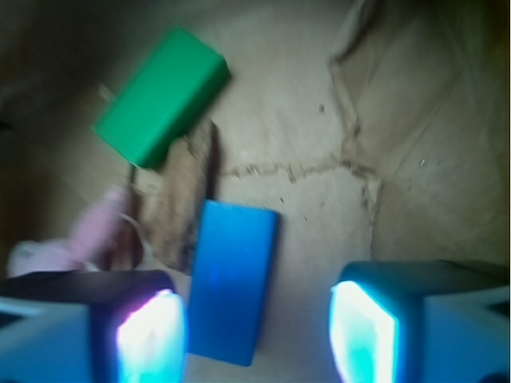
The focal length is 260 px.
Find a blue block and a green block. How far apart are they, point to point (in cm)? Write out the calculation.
Blue block: pixel (231, 281), depth ≈ 10.2 cm
Green block: pixel (164, 96), depth ≈ 11.3 cm
Gap across the image ≈ 8.2 cm
Depth gap = 11.3 − 10.2 = 1.1 cm
Total distance = √(gap across the image² + depth gap²) = √(8.2² + 1.1²) = 8.3 cm
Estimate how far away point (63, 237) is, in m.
0.138
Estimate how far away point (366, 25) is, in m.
0.094
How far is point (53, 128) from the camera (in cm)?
14.4
